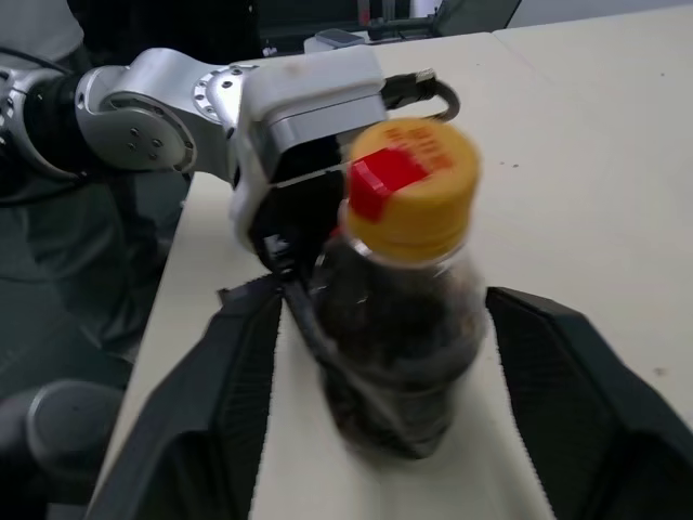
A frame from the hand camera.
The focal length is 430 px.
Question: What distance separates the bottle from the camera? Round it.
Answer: 10 centimetres.

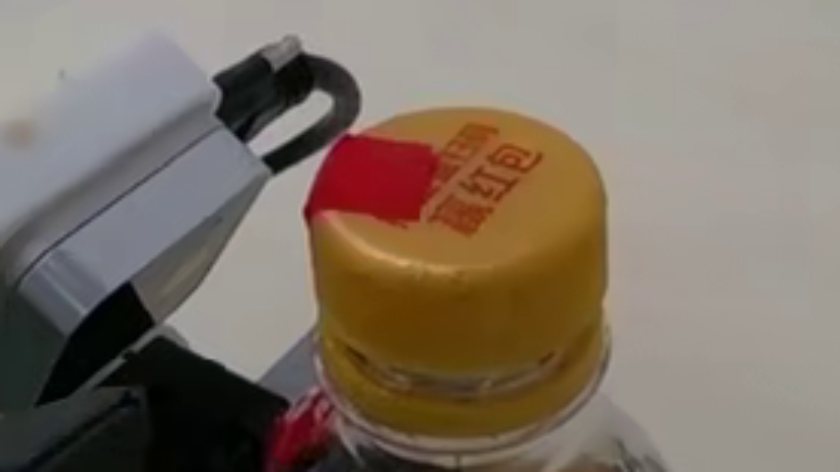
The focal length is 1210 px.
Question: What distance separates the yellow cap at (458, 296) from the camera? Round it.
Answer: 11 centimetres.

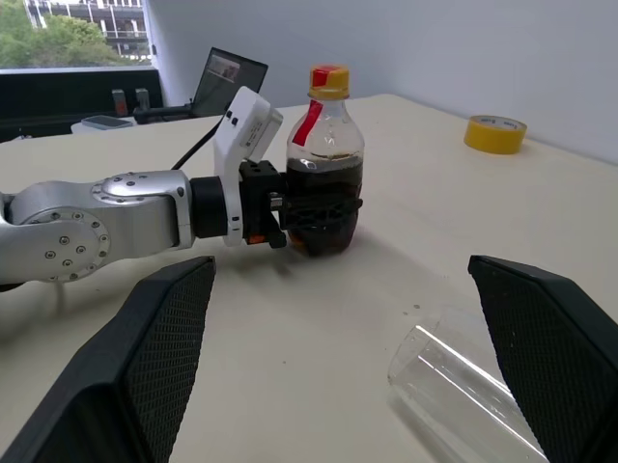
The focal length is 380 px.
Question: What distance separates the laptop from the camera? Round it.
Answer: 91 centimetres.

